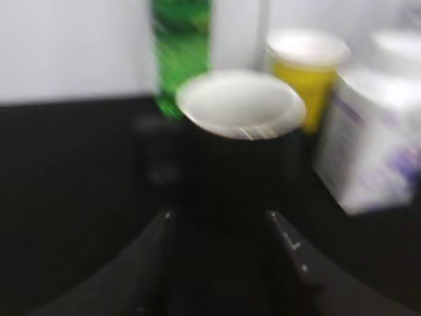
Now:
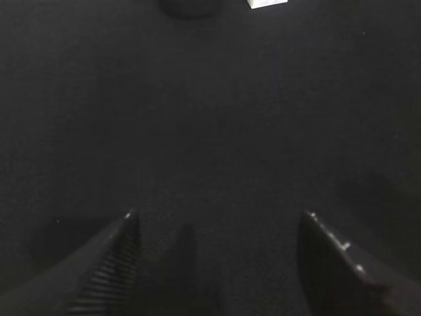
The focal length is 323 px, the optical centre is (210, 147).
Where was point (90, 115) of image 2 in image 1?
out of view
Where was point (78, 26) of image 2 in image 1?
[30, 246]
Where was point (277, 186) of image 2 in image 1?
out of view
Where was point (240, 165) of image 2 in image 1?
out of view
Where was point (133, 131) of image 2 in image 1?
out of view
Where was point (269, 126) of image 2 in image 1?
out of view
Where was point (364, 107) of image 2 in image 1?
out of view
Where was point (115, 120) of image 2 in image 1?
out of view
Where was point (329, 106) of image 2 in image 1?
out of view
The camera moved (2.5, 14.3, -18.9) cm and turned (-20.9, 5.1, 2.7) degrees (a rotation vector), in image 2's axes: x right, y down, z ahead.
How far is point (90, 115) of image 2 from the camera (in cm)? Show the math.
In image 1: out of view, so can't triangulate
Depth by eye ≈ 33.7 cm
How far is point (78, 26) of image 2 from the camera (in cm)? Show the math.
In image 1: (30, 246)
Lens distortion: small
Corrected for the turn = (30, 246) rotated by (20.9, -5.1, -2.7) degrees = (2, 136)
Disparity in y = 136 − 26 = 110 px
Pixels from centre = 136 − 147 = -11 px
Depth = (focal length × move down − pixels from centre × move ahead) ÷ disparity = (323 × 14.3 − (-11) × (-18.9)) ÷ 110 = (4618.9 − 207.9) ÷ 110 = 4411 ÷ 110 = 40.1 cm
